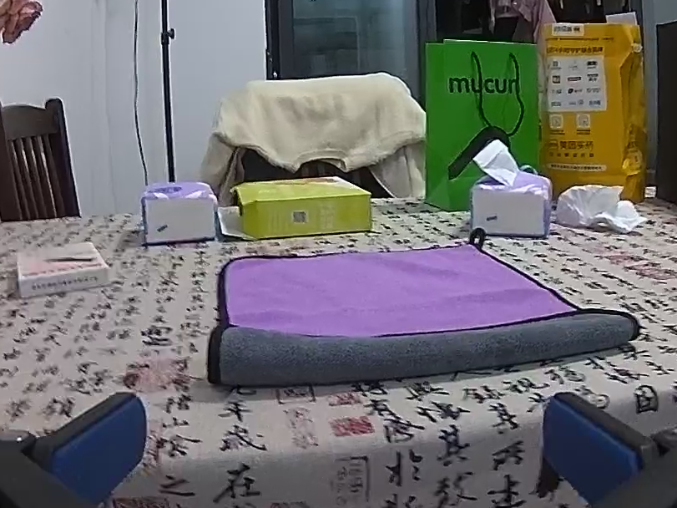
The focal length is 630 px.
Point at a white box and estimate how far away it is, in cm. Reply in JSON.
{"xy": [63, 269], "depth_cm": 60.7}
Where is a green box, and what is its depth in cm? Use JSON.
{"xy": [302, 208], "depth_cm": 83.2}
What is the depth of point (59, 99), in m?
1.57
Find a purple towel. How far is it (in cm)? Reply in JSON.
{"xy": [392, 290], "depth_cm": 57.3}
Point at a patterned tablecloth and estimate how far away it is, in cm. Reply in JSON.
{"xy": [17, 357], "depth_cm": 43.6}
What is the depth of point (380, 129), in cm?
183.5
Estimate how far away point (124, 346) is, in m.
0.46
